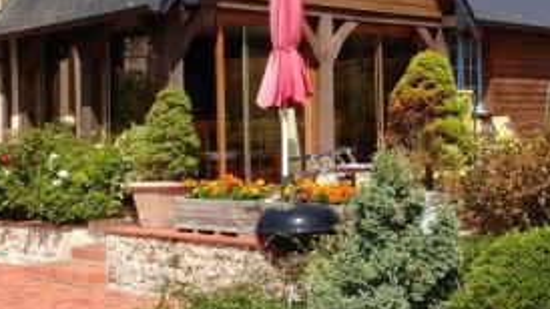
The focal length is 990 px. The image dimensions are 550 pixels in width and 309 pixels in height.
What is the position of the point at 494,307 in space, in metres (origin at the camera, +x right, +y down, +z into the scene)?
(1.37, 0.96, 6.11)

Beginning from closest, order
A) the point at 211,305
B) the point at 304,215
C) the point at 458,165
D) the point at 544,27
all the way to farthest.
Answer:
1. the point at 211,305
2. the point at 304,215
3. the point at 458,165
4. the point at 544,27

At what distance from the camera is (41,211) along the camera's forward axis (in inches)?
483

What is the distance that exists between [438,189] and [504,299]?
2.87 meters

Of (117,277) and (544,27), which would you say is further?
(544,27)

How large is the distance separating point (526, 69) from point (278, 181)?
7.72m

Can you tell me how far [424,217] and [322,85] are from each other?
25.2ft

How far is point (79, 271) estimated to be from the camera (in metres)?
10.8

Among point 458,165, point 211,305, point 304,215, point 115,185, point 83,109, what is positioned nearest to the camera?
point 211,305

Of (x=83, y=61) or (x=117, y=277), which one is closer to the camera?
(x=117, y=277)

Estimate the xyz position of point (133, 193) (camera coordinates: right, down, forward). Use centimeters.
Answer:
(-153, 42, 1099)

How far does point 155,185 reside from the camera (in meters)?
10.8

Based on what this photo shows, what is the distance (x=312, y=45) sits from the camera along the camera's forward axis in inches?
559

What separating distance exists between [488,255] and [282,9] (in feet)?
16.7

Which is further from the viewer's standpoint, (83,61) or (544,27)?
(544,27)

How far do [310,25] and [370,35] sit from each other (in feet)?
5.52

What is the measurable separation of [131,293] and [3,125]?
682 centimetres

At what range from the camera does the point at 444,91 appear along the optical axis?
45.6ft

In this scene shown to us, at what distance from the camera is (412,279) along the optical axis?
21.2 ft

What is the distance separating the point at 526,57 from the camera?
19.8m

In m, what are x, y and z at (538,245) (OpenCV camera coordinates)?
(1.70, 0.59, 6.29)

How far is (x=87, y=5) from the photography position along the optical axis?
13.3 m

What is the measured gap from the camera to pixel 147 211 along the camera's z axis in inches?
429
